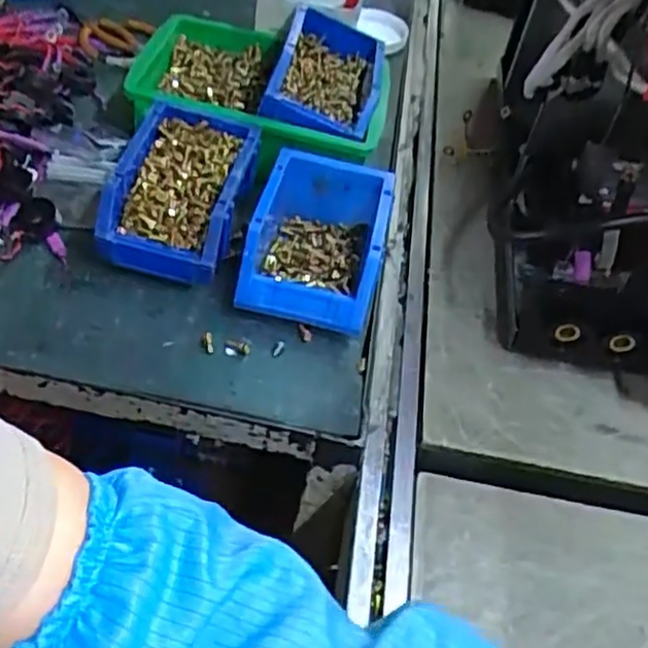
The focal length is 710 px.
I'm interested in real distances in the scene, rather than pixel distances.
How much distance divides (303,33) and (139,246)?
31.5 cm

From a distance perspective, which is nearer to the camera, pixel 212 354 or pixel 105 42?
pixel 212 354

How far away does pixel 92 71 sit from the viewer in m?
0.77

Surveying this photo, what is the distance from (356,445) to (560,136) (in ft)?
1.41

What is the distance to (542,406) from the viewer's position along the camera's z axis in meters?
0.60

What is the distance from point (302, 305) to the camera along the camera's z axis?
0.57 metres

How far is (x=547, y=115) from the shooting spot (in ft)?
2.39

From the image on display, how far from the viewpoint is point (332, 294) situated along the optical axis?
22.78 inches

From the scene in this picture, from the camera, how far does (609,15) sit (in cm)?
60.9

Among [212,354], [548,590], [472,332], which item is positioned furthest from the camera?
[472,332]

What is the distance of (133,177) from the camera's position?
59.1cm

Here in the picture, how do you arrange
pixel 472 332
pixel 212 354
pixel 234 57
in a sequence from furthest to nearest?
pixel 234 57
pixel 472 332
pixel 212 354

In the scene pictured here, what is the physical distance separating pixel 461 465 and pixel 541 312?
0.15m

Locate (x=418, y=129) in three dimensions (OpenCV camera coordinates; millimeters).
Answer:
(122, -252, 922)

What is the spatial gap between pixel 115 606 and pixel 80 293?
380 mm

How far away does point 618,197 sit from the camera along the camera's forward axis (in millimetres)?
610

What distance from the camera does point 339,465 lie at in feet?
1.80

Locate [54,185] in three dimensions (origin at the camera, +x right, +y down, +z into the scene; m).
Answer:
(-0.251, -0.128, 0.657)

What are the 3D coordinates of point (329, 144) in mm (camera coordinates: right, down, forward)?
(5, -166, 659)

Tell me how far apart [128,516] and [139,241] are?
1.131 feet

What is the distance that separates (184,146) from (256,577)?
1.441 ft

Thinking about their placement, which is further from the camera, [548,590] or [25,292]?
[25,292]

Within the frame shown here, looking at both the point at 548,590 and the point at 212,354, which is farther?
the point at 212,354
